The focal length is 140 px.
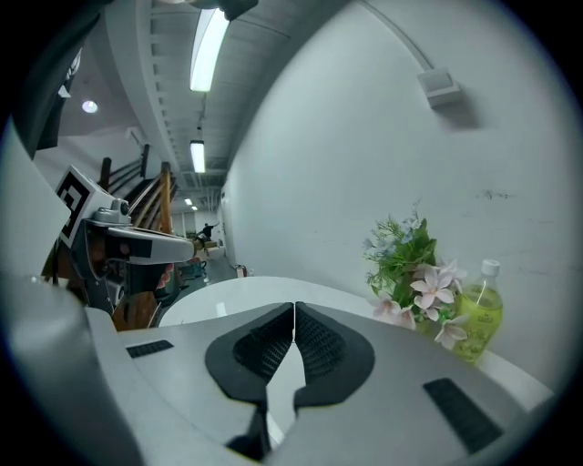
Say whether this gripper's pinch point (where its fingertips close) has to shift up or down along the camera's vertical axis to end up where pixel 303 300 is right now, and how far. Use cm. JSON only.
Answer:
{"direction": "down", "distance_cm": 17.5}

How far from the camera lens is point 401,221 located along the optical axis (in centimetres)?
31.8

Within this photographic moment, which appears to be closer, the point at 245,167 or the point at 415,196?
the point at 415,196

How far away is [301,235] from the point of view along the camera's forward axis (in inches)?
28.48

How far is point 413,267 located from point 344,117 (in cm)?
53.2

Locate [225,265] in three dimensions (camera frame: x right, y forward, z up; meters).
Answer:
(-2.009, 3.645, -0.842)

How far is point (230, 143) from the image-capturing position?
7.511ft

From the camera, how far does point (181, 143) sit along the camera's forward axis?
1840mm

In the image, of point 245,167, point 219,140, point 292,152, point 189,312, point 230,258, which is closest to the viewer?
point 189,312

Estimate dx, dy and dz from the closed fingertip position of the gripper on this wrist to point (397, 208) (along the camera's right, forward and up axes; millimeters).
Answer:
(283, 216, 127)

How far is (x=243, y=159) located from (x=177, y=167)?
7.472 ft

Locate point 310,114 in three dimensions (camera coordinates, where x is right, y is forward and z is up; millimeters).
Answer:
(69, 538, 590)

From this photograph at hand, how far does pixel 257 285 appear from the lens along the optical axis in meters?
0.61

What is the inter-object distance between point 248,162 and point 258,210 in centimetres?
65.9

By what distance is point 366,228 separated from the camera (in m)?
0.41

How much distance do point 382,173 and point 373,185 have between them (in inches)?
1.75

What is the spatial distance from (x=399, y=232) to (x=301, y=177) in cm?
54.4

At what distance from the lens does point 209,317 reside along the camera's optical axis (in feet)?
1.21

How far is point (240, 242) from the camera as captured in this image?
2189 millimetres

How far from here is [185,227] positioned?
13.418 feet

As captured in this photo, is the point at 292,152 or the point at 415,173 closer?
the point at 415,173

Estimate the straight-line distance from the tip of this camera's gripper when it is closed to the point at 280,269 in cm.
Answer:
91.2

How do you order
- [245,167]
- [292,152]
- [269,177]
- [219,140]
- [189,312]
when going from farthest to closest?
[219,140] > [245,167] > [269,177] > [292,152] > [189,312]

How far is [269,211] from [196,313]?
0.82 m

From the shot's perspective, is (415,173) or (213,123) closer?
(415,173)

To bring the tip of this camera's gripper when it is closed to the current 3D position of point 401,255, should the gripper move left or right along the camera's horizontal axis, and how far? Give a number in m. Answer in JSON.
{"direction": "right", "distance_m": 0.205}

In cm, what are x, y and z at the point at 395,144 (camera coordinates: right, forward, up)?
(27.6, 29.0, 25.3)
